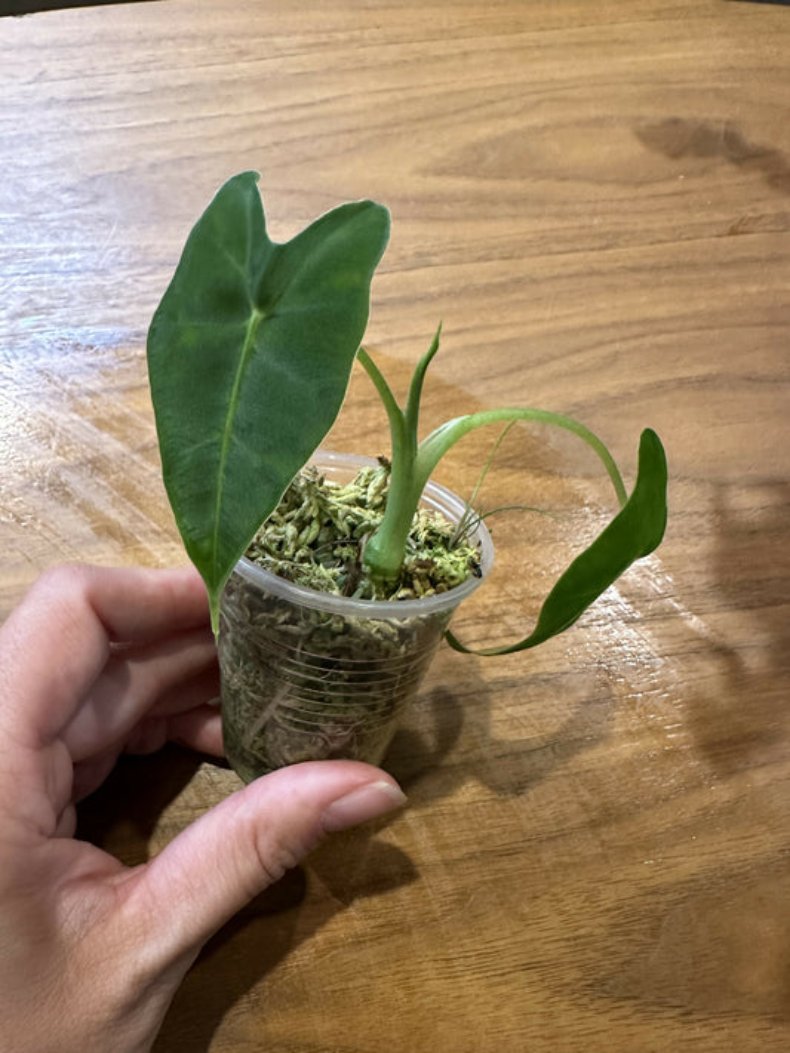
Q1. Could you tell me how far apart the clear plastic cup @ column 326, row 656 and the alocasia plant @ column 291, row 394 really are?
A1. The alocasia plant @ column 291, row 394 lies at a distance from the clear plastic cup @ column 326, row 656 of about 83 millimeters.

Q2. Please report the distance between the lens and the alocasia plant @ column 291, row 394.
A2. The alocasia plant @ column 291, row 394 lies at roughly 326 millimeters from the camera.

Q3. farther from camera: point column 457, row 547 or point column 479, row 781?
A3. Depth comparison of point column 457, row 547 and point column 479, row 781: the farther is point column 479, row 781.

